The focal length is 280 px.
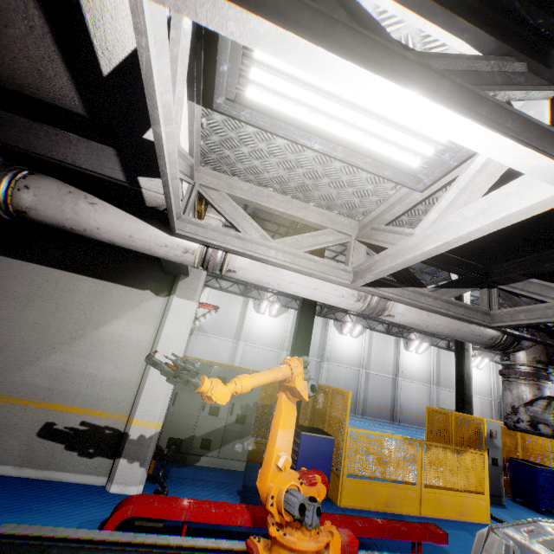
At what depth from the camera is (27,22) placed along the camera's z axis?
1639mm

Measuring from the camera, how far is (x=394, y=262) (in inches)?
94.8

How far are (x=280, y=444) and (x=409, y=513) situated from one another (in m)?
5.18

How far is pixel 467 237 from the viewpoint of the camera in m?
1.81

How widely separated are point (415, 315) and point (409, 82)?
2896 millimetres

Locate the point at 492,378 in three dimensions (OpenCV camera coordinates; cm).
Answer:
(2346, 1105, 3009)

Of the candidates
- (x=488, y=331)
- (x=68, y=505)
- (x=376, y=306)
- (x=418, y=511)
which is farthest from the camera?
(x=418, y=511)

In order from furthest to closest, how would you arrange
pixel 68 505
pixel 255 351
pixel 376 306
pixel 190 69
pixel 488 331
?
pixel 255 351, pixel 68 505, pixel 488 331, pixel 376 306, pixel 190 69

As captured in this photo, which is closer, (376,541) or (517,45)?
(517,45)

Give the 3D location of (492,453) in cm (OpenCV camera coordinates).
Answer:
(659, 540, 848)

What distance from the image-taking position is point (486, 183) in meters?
1.79

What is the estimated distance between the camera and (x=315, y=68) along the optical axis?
1.01 m

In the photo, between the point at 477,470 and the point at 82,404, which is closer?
the point at 82,404

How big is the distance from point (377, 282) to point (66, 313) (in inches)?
214

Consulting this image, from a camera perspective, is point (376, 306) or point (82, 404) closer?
point (376, 306)

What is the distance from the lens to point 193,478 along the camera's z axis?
562 centimetres

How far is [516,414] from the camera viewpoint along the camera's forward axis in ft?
12.1

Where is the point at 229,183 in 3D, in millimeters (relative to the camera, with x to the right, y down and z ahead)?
(-514, -1013, 3016)

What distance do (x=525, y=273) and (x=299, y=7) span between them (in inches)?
150

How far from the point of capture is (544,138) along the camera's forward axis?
125 cm

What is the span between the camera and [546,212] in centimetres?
257

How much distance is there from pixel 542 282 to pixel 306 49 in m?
3.65

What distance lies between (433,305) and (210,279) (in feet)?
74.1
